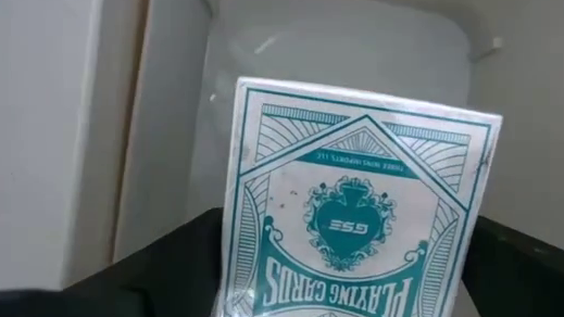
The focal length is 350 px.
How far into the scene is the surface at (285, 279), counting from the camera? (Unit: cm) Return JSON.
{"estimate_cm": 9.4}
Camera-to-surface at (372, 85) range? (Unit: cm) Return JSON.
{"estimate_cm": 16.0}
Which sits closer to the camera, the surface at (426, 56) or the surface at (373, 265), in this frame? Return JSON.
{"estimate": "surface at (373, 265)"}
